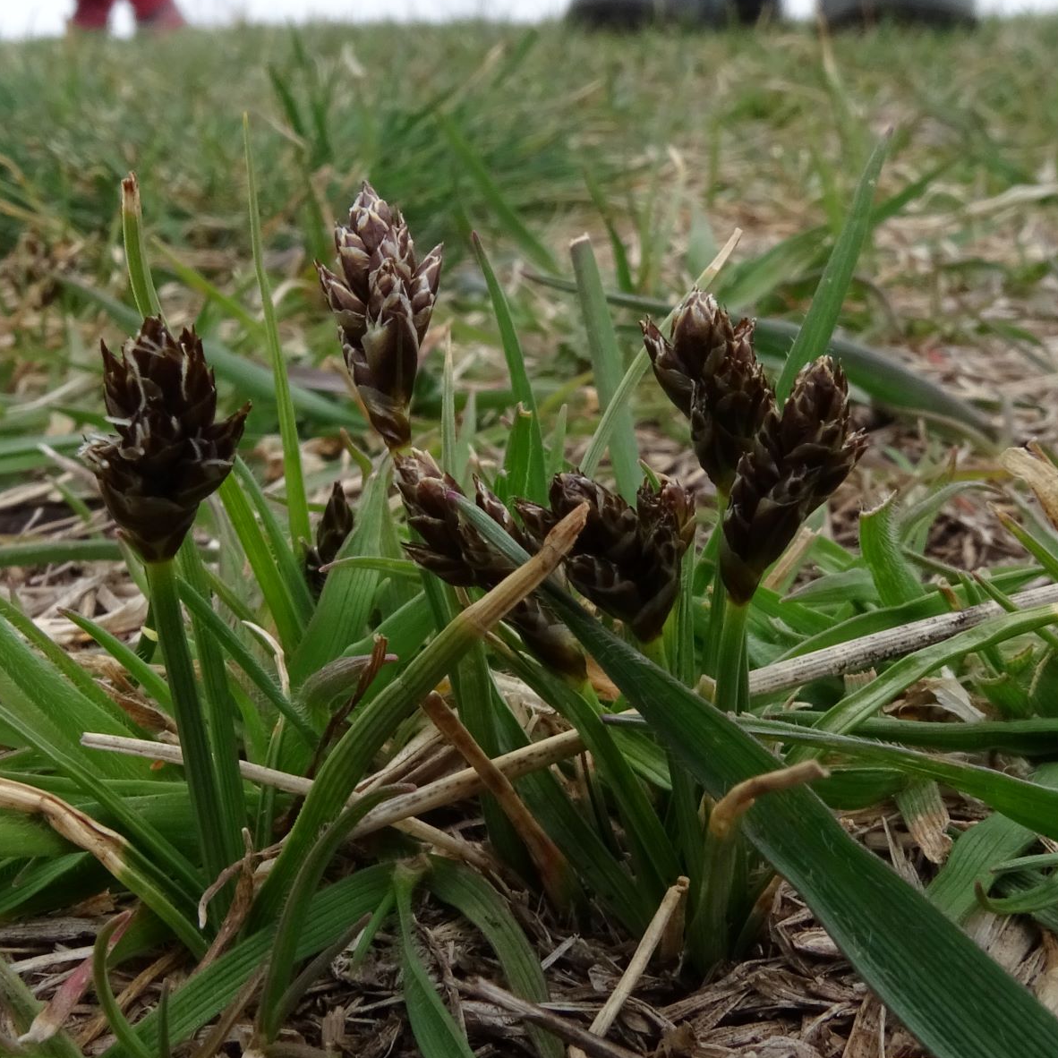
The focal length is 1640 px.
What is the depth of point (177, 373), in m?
0.200
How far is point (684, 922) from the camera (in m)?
0.248
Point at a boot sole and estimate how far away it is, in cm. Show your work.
Pixel: (663, 15)
Opposite edges: (565, 15), (780, 15)
Apparent size = 780 − 565 = 215 px
Physical size ≈ 17.7 cm
Depth = focal length × physical size / apparent size = 1640 × 17.7 / 215 = 135.0 cm
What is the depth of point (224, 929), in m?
0.244
